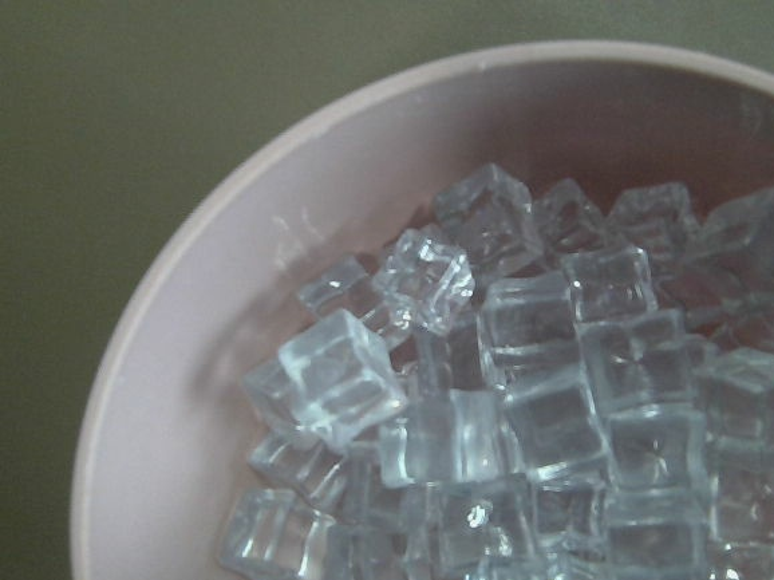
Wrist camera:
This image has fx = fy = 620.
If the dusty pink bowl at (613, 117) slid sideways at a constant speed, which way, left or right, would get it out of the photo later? Left.
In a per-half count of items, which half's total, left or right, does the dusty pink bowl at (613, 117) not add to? Left.
